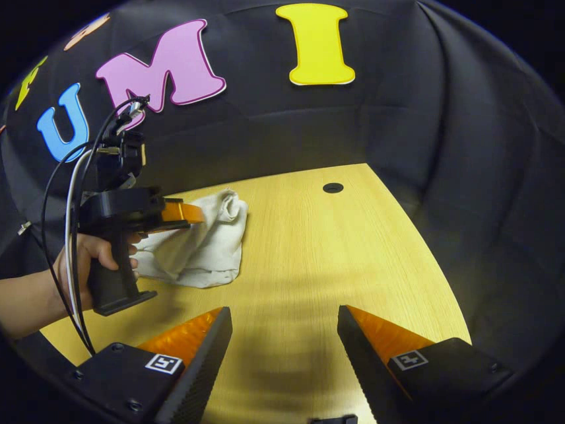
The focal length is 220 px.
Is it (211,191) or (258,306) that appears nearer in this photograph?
(258,306)

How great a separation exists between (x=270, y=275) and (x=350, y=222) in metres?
0.20

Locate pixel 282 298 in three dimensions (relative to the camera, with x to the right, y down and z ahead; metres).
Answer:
(0.000, 0.156, 0.312)

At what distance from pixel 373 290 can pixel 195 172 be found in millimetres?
625

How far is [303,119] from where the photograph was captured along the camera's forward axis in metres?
0.51

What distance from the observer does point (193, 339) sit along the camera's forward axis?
9.1 cm

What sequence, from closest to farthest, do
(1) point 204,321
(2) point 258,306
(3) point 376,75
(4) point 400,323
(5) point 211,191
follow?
1. (1) point 204,321
2. (4) point 400,323
3. (2) point 258,306
4. (3) point 376,75
5. (5) point 211,191

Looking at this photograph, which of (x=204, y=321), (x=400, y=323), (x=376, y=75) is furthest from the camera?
(x=376, y=75)

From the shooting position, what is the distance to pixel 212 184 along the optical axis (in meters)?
0.69

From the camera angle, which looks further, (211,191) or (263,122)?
(211,191)

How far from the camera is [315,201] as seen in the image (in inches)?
20.23

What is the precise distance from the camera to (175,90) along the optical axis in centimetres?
40.4

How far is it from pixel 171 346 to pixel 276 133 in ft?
1.88

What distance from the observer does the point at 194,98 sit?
17.10 inches

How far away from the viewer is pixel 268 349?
0.24 meters

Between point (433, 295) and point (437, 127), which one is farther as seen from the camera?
point (437, 127)

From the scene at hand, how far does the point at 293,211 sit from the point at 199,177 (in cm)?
36.8

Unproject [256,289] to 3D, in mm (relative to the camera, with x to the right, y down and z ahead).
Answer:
(-45, 150, 337)

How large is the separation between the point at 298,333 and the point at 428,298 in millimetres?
209

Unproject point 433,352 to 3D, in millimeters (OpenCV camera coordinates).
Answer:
(70, 72, 56)

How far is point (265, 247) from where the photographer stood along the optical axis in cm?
42.0

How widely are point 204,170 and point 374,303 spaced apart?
2.030 feet

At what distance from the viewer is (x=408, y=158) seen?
565mm
